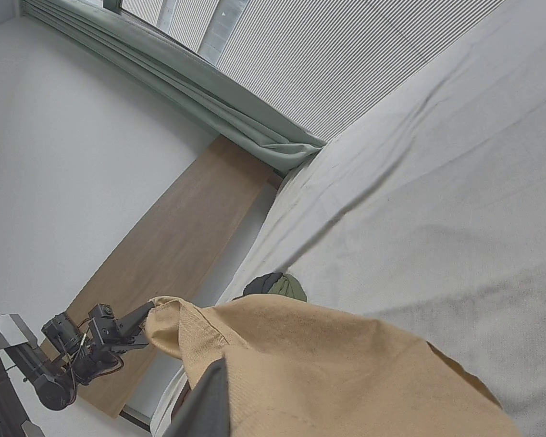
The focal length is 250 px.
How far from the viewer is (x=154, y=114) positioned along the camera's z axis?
1.313 m

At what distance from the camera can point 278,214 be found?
113.0 centimetres

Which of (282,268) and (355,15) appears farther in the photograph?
(355,15)

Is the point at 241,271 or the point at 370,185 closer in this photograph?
the point at 370,185

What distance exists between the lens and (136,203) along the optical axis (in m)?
1.067

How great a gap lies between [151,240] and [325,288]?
800 millimetres

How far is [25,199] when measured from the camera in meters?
0.783

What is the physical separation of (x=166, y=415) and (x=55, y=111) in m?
1.568

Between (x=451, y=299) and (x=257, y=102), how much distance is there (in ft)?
3.959

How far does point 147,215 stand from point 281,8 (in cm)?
113.4

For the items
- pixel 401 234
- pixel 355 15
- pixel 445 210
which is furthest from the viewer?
pixel 355 15

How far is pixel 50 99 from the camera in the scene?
99.4cm

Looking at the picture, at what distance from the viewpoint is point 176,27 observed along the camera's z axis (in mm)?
1132

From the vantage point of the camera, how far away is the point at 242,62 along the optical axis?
3.877 ft

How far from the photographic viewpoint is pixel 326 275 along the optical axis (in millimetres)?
539

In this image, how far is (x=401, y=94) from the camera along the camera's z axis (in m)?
0.843

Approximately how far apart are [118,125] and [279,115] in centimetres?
88.4

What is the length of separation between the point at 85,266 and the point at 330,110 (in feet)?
4.458

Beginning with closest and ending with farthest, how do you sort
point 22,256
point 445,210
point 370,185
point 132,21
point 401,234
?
point 445,210 → point 401,234 → point 370,185 → point 22,256 → point 132,21

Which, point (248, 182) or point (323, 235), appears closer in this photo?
point (323, 235)

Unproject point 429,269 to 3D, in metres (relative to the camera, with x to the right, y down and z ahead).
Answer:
(0.229, 0.070, 0.331)

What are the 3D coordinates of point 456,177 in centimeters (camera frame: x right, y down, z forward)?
(32.6, -7.3, 39.1)

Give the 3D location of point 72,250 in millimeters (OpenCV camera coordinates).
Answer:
(-841, 130, 834)
